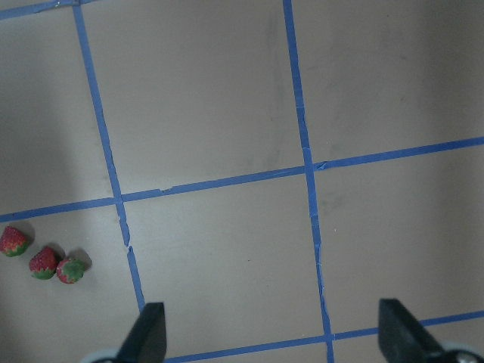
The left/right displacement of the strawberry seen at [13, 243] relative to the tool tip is 30 centimetres left.
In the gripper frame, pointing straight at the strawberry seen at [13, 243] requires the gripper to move down.
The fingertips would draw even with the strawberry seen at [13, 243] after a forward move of 26 centimetres.
